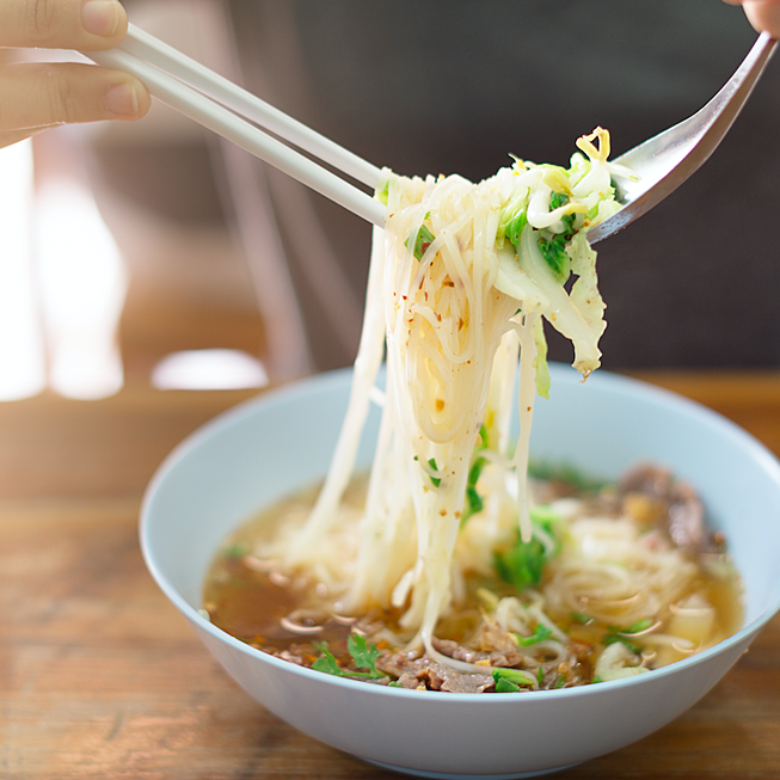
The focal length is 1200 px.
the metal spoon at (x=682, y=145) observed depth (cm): 31.1
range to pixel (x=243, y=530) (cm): 38.4
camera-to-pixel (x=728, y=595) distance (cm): 35.1
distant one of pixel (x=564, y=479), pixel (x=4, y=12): pixel (x=564, y=479)
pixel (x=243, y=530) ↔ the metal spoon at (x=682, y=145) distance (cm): 17.9
